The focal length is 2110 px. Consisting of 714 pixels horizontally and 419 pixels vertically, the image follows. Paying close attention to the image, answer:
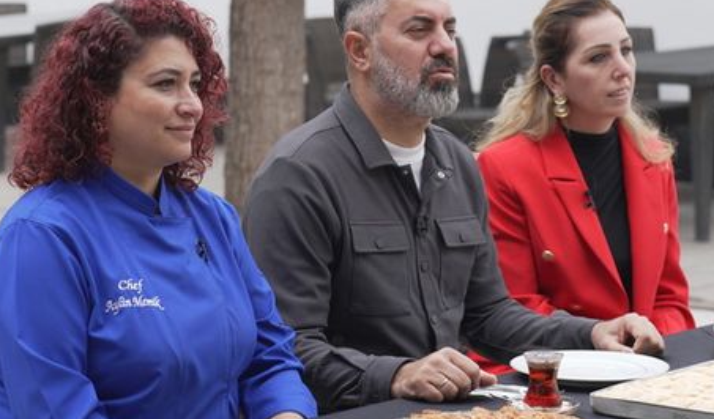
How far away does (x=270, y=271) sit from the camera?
3911 mm

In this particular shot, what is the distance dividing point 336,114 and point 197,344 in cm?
79

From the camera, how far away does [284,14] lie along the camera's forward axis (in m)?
8.47

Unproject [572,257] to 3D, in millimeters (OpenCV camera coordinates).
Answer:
(478, 107, 4657)

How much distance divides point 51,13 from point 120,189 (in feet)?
36.0

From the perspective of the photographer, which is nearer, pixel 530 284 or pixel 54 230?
pixel 54 230

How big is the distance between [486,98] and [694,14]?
136cm

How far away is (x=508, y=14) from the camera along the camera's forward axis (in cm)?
1271

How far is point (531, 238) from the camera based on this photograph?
4.67m

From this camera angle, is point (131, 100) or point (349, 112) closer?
point (131, 100)

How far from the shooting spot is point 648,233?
4748 mm

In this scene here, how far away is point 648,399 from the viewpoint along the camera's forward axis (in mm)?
3270

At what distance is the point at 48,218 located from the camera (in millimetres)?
3347

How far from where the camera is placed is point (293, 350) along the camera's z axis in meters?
3.86

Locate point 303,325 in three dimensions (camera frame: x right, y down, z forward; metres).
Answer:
(-0.10, 0.21, 3.91)

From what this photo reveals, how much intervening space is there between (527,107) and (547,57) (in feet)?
0.42

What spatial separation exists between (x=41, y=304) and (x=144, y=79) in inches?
17.2

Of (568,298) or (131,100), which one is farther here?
(568,298)

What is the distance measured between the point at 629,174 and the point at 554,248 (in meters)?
0.27

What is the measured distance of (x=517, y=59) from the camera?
11.4 m

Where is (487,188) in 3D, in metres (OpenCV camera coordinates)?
(0.29, -0.05, 4.71)
